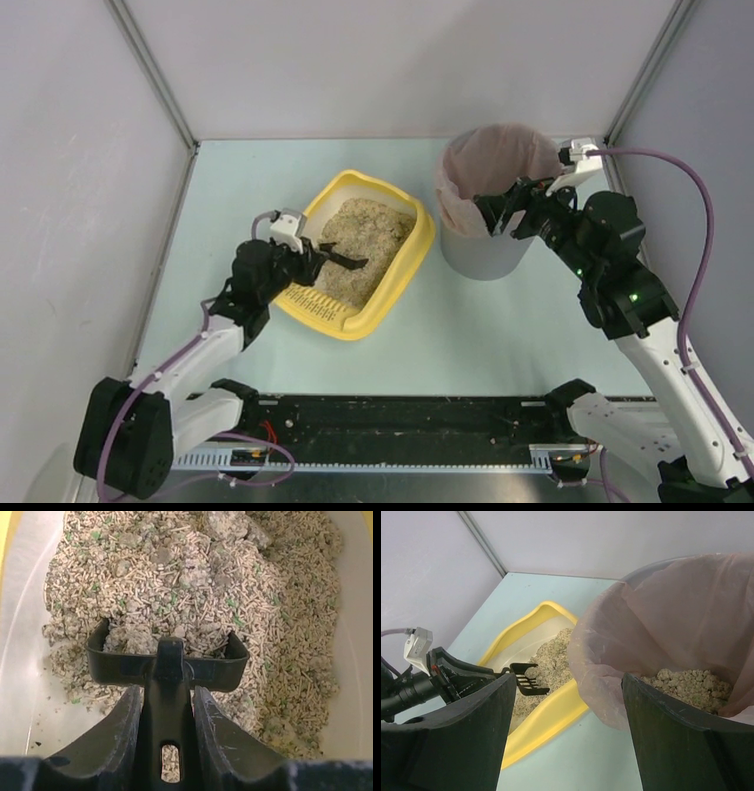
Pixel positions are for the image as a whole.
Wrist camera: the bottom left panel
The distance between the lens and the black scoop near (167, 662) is 154 mm.
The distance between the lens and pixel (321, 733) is 285 mm.
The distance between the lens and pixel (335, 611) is 299 mm.
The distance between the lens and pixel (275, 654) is 277 mm.
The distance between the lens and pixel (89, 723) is 255 mm.
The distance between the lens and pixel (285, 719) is 283 mm.
